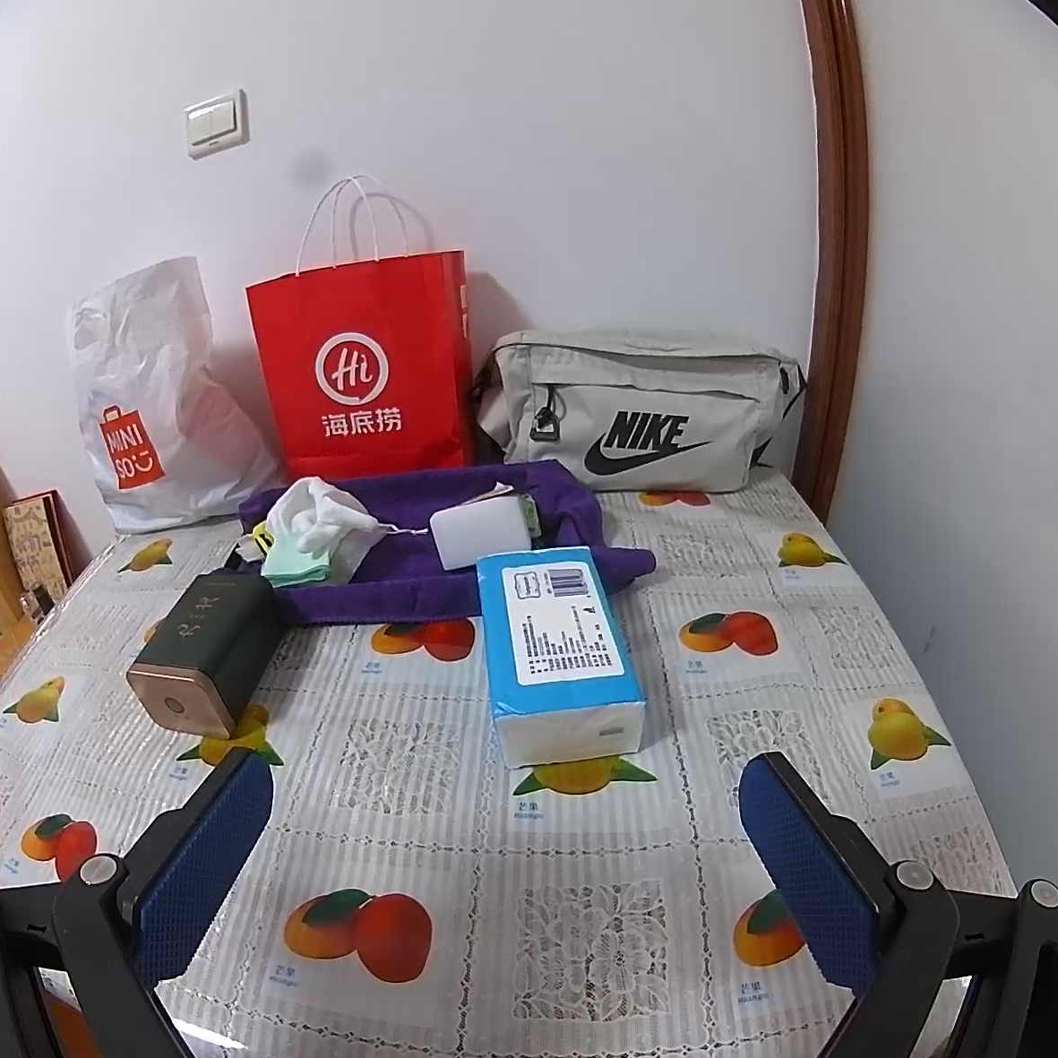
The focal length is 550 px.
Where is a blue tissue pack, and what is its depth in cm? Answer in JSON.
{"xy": [567, 699], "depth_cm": 30.6}
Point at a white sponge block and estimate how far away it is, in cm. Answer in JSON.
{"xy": [477, 529], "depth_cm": 47.1}
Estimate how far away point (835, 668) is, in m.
0.38
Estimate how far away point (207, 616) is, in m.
0.37
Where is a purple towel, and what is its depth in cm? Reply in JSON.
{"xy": [567, 505], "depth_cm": 51.9}
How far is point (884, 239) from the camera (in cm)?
45.4
